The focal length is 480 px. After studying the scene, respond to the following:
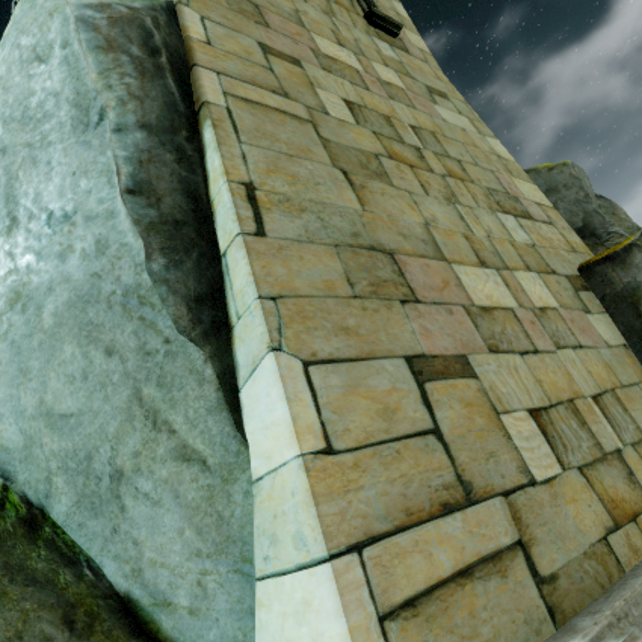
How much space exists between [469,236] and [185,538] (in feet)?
8.47

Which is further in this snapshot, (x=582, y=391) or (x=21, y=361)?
(x=582, y=391)

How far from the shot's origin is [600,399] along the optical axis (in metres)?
2.95

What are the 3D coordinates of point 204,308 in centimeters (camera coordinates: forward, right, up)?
(204, -49, 5)

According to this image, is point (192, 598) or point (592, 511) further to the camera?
point (592, 511)

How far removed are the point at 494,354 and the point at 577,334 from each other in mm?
1132

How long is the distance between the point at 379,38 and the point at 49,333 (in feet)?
15.6

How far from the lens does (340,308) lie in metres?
2.14

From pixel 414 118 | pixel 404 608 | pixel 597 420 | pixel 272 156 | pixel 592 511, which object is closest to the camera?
pixel 404 608

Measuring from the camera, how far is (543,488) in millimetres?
2153

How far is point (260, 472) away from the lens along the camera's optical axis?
5.78 feet

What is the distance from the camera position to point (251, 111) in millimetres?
2755

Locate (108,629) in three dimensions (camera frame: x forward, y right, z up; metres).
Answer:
(1.70, -0.74, -1.06)

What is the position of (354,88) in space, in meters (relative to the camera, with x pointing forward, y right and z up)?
(3.86, 0.27, 1.88)

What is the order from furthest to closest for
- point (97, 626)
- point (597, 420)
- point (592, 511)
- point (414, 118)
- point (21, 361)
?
point (414, 118) > point (597, 420) > point (592, 511) > point (21, 361) > point (97, 626)

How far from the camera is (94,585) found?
182cm

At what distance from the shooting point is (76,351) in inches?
80.3

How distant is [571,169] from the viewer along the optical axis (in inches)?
230

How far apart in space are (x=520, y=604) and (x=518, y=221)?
317 centimetres

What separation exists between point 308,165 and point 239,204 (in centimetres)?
72

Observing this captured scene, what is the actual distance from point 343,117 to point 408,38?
3177 millimetres

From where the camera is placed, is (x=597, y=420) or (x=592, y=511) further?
(x=597, y=420)

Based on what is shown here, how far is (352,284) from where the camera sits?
90.2 inches
